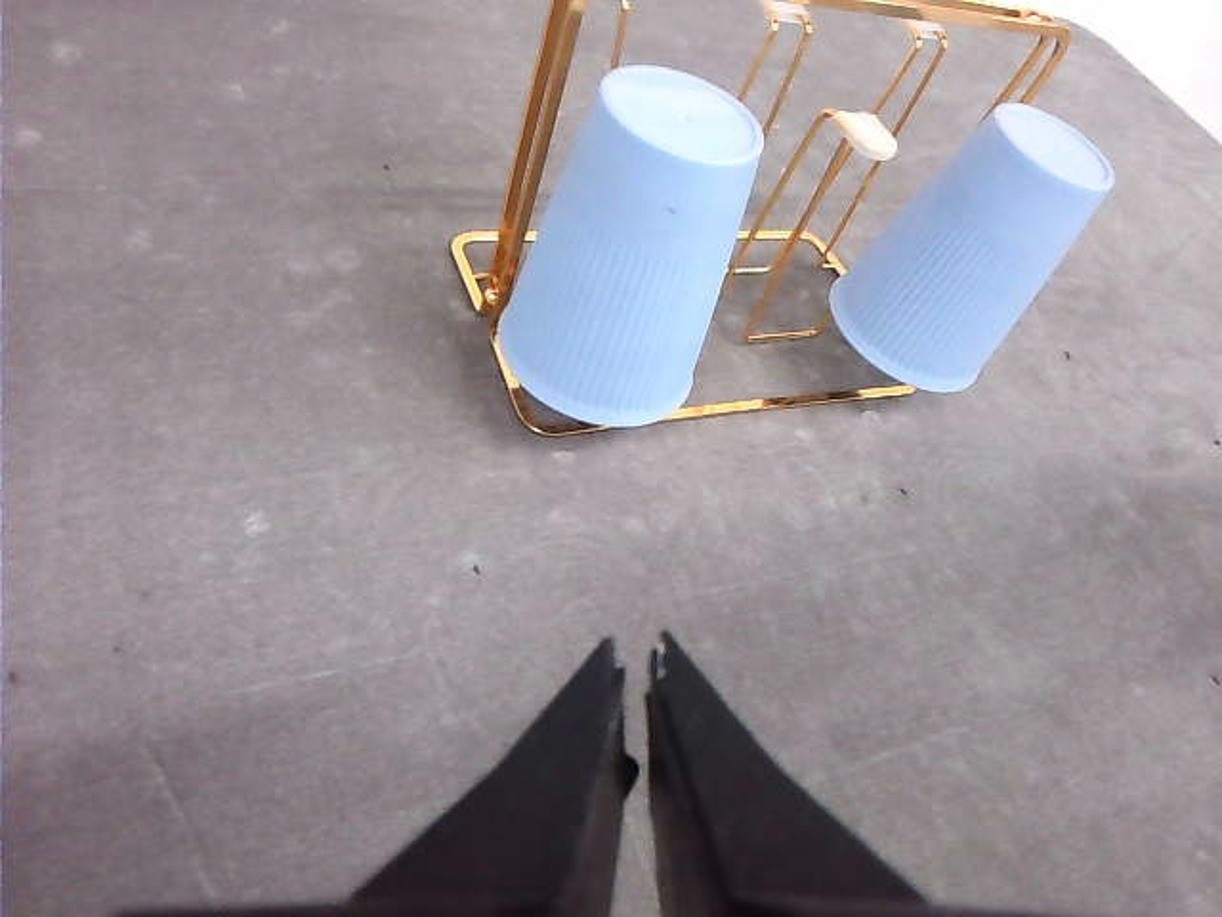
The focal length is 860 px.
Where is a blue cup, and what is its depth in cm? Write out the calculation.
Pixel: (940, 287)
Endpoints: (917, 195), (1032, 299)
Span in the image = sqrt((1032 - 917)**2 + (299 - 195)**2) = 155 px
Real span ~ 6.8 cm
Distance from the camera = focal length * real span / span in the image = 860 * 6.8 / 155 = 37.7 cm
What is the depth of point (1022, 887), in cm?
31.7
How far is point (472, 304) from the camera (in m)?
0.42
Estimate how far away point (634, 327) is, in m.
0.31
